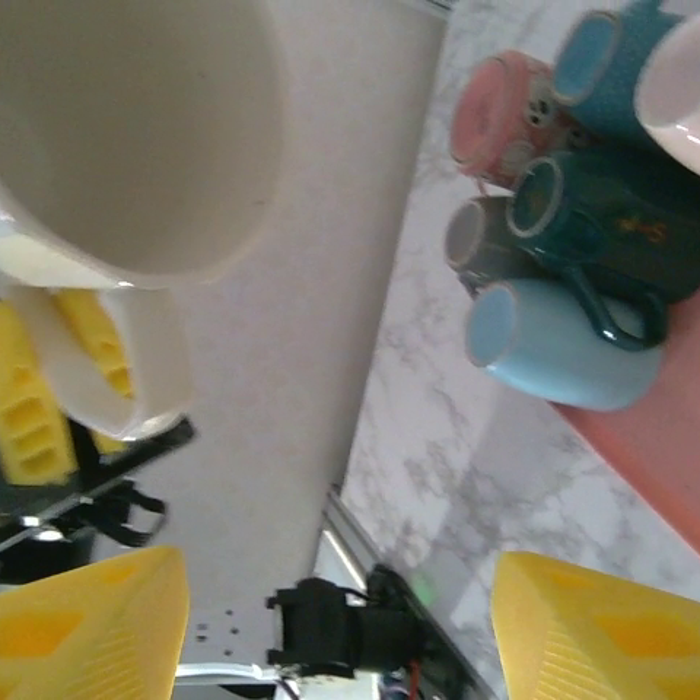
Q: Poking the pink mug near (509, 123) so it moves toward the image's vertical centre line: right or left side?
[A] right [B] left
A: A
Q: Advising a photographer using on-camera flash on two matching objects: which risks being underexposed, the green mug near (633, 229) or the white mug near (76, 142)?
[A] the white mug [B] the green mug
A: B
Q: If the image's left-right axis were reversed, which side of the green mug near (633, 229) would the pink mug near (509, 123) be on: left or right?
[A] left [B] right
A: B
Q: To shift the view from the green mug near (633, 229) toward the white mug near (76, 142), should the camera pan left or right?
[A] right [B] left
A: B
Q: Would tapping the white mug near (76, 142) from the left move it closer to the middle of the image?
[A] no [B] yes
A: B
